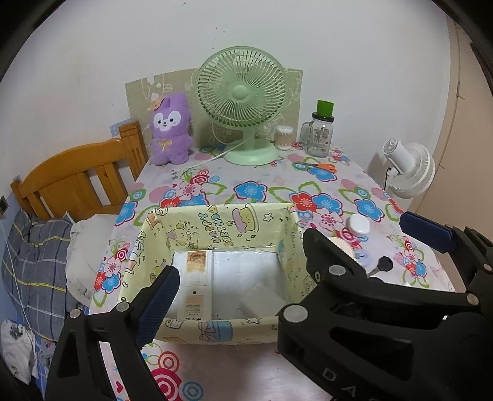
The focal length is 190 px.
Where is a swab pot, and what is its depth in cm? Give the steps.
Location: (283, 137)
Opposite edges: (274, 135), (294, 139)
Size in the image = √((294 − 274)² + (139 − 135)²) = 20 px
Real size ≈ 6.6 cm
Distance = focal length × real size ÷ size in the image = 190 × 6.6 ÷ 20 = 62.7 cm
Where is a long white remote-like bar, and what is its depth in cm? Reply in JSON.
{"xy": [195, 283], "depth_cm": 23.3}
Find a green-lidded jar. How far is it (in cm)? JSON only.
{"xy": [320, 133], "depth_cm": 52.3}
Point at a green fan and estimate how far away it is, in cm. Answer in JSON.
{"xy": [243, 101], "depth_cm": 36.5}
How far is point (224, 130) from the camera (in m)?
0.61
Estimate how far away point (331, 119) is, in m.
0.49
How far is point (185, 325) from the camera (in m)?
0.13
